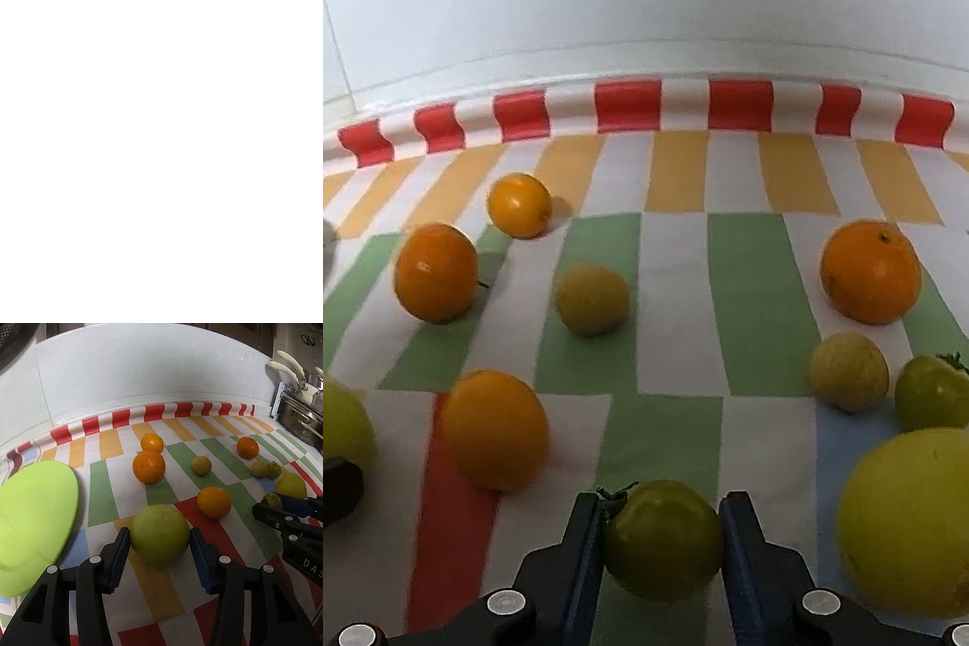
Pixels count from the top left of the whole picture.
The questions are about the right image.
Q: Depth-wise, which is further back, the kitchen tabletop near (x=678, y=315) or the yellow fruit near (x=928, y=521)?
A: the kitchen tabletop
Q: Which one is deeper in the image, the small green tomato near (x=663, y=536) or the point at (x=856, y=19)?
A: the point at (x=856, y=19)
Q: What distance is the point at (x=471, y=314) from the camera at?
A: 0.208 m
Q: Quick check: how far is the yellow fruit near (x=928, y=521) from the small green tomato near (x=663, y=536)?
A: 0.057 m
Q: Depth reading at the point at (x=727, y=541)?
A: 0.095 m
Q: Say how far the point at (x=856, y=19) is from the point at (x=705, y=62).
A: 0.110 m
